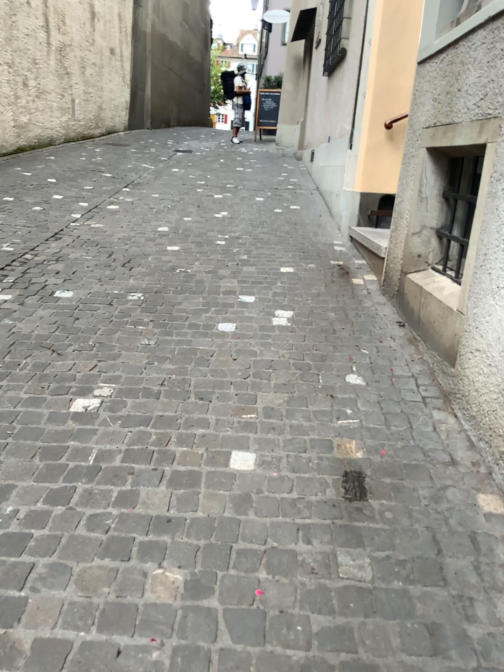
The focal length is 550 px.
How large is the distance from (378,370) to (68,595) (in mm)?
1712

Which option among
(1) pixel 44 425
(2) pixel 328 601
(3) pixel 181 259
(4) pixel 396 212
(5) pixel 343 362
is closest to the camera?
(2) pixel 328 601

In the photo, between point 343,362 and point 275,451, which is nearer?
point 275,451

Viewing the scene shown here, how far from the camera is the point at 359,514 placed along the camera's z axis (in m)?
1.75

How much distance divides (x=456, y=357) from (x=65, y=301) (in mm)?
2252

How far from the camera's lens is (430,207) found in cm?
303

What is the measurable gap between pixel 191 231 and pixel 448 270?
276cm

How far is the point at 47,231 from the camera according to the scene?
16.1 ft

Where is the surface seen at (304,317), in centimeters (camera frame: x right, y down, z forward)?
(31, -6, 324)

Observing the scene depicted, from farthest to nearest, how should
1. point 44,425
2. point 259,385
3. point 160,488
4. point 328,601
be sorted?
point 259,385, point 44,425, point 160,488, point 328,601

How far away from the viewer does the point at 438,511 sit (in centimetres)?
177

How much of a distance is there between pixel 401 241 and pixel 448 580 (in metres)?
2.30

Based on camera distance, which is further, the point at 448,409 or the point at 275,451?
the point at 448,409

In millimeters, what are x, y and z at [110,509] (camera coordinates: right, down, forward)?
(-438, 562, 1726)

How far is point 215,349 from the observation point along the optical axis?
2.82 metres

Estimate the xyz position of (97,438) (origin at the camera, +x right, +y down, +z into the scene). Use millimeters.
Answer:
(-576, 411, 2076)

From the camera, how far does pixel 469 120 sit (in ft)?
7.81

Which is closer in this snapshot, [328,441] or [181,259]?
[328,441]

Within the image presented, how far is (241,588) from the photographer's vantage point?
147 cm

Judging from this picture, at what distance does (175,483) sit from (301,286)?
2143 millimetres

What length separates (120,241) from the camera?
462 cm

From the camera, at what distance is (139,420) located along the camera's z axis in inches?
86.6

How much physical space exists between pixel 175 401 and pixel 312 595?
42.5 inches
